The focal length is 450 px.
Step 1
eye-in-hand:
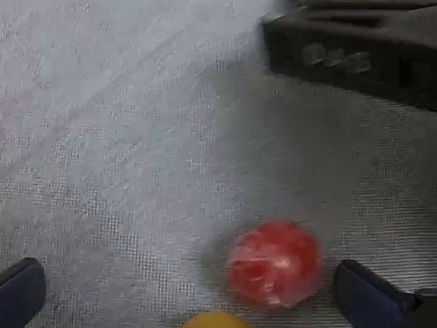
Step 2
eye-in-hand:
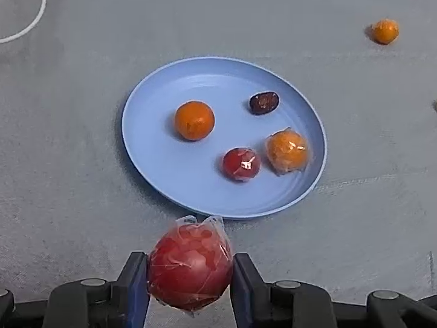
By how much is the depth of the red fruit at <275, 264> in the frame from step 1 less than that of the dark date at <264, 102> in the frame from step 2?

0.333 m

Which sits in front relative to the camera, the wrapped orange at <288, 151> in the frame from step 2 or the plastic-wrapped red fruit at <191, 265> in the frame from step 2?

The plastic-wrapped red fruit

